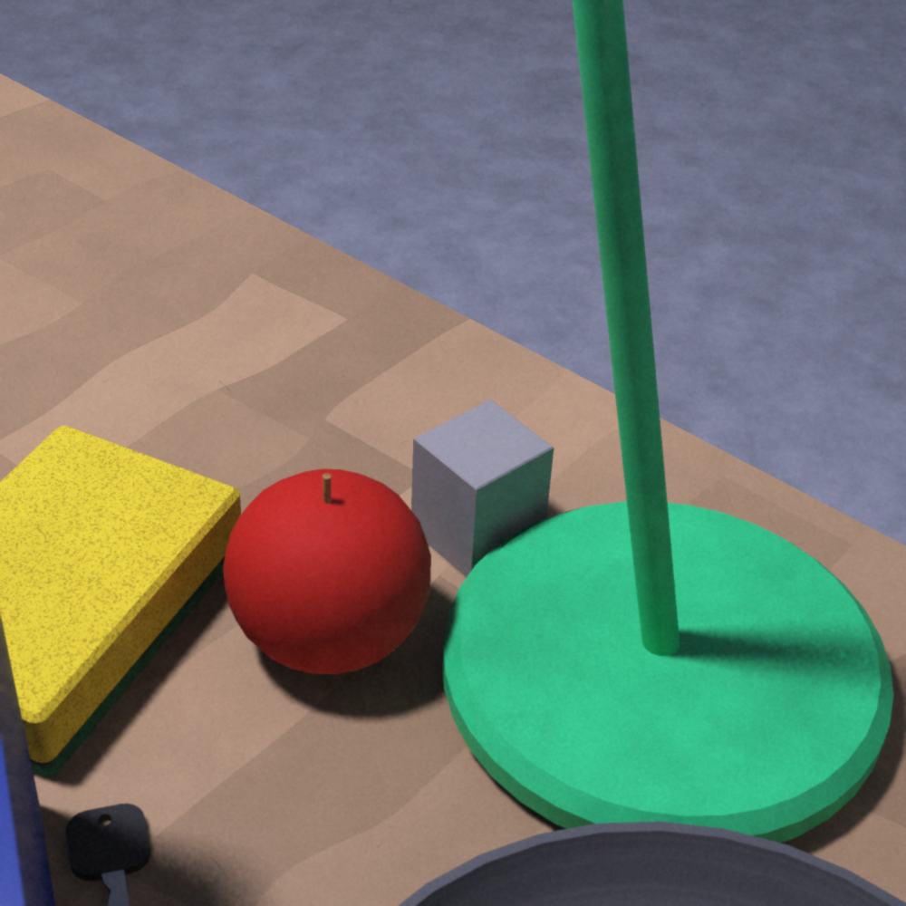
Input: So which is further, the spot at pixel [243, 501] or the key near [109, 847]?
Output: the spot at pixel [243, 501]
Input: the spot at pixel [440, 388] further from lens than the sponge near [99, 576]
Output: yes
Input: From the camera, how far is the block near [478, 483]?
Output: 53.8 cm
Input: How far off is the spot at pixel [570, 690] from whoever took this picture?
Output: 50.6 cm
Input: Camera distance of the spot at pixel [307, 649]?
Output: 50.0 cm
